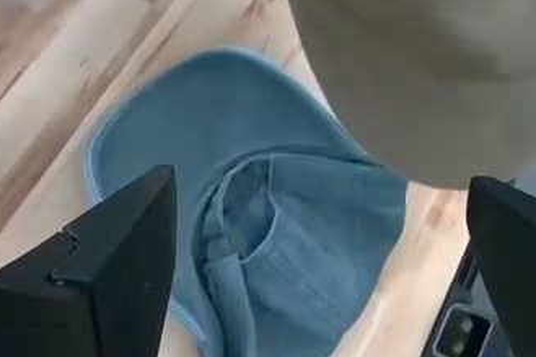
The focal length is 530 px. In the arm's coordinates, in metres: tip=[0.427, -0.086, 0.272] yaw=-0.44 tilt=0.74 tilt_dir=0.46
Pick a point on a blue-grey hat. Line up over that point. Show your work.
Blue-grey hat: at (269, 220)
Going straight down, the gripper lands at: (117, 216)
Error right in the image ≈ 0.096 m
Error up in the image ≈ -0.002 m
Image right, in the arm's axes = (cos(yaw), sin(yaw)) = (cos(-0.44), sin(-0.44)) = (0.905, -0.426)
Image up, in the arm's axes = (-sin(yaw), cos(yaw)) = (0.426, 0.905)
Move = error right * image right + error up * image up = 0.096 * (0.905, -0.426) + (-0.002) * (0.426, 0.905) = (0.086, -0.043) m
New position = tip + move = (0.427, -0.086) + (0.086, -0.043) = (0.513, -0.129) m
Distance to move = sqrt(0.086^2 + (-0.043)^2) = 0.096 m
Lined up to begin with (within 0.02 m)? 0.096 >= 0.02, so no
